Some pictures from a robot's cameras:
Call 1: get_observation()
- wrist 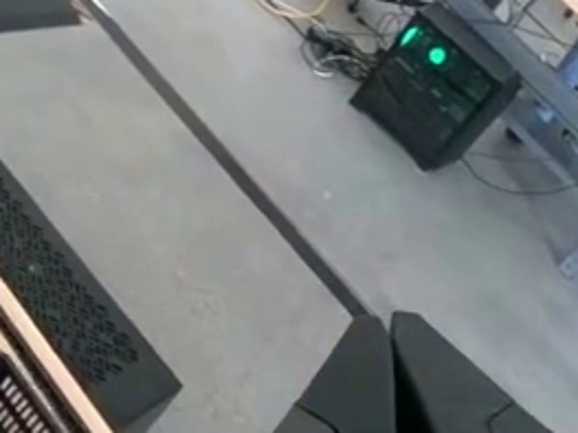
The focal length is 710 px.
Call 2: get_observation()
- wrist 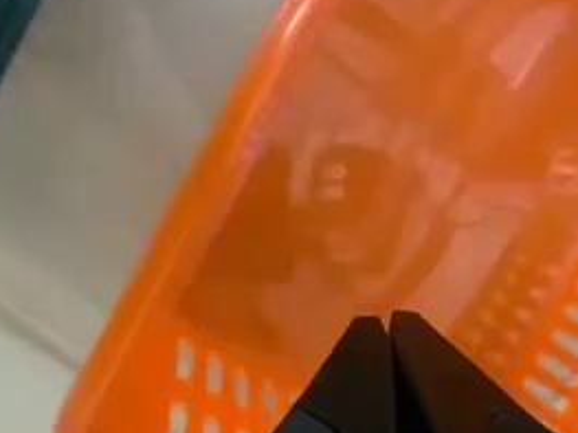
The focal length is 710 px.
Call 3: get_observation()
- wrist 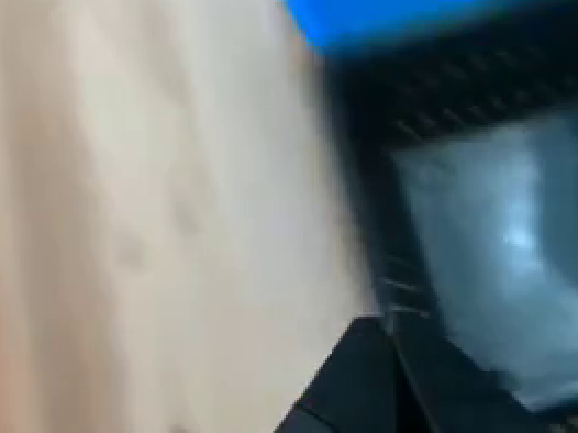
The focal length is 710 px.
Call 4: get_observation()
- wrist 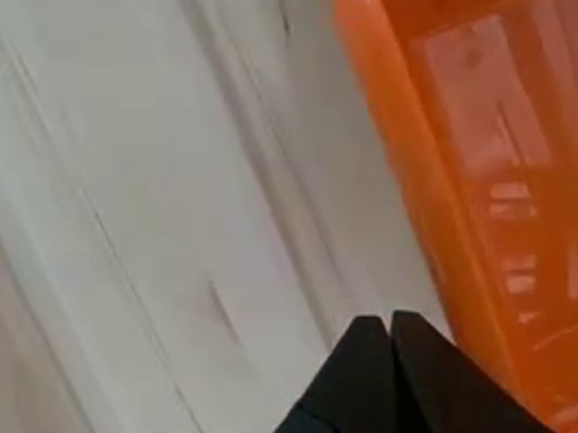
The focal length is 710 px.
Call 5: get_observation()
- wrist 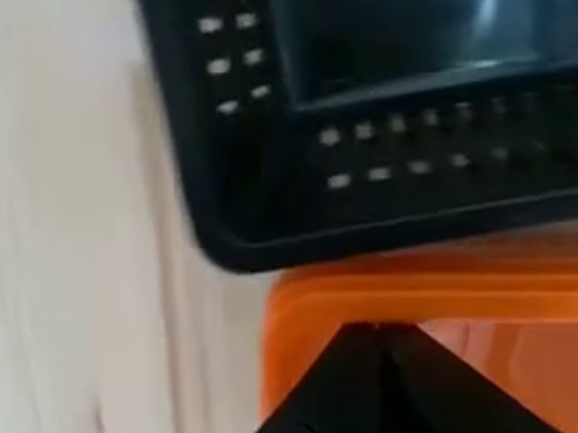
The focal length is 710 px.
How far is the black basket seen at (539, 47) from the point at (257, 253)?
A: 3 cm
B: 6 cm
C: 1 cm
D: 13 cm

D: 13 cm

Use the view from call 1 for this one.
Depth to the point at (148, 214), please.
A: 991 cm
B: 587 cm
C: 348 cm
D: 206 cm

D: 206 cm

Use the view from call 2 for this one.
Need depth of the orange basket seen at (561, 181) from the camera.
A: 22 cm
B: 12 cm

A: 22 cm

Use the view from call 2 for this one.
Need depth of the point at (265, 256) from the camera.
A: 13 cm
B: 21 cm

B: 21 cm

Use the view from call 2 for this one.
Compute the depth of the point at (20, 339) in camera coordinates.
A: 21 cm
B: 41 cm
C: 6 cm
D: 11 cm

A: 21 cm

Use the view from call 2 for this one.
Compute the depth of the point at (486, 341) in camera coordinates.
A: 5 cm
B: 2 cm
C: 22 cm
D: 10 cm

C: 22 cm

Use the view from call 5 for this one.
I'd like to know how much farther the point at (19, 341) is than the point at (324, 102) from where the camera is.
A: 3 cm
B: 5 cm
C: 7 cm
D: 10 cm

A: 3 cm

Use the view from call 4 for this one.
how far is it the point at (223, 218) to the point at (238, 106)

3 cm

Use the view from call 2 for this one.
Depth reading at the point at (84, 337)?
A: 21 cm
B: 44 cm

A: 21 cm

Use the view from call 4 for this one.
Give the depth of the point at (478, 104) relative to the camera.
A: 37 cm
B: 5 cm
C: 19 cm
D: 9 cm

C: 19 cm

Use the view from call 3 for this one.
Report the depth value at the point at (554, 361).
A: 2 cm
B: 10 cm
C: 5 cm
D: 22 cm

D: 22 cm

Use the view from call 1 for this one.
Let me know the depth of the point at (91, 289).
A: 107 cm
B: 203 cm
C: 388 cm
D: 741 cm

A: 107 cm

